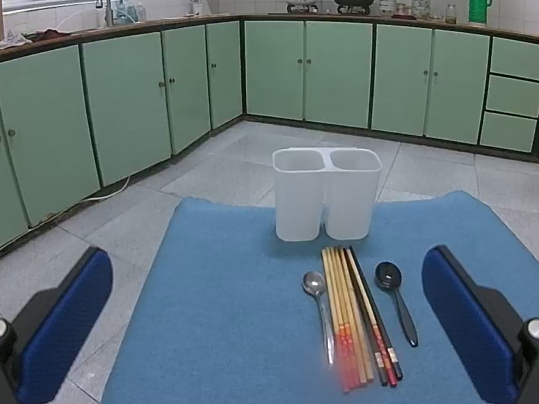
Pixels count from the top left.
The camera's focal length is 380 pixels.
width of the white two-compartment utensil holder in scene: 144 mm.
the white two-compartment utensil holder/the chopstick seen at column 394, row 360 closer to camera: The chopstick.
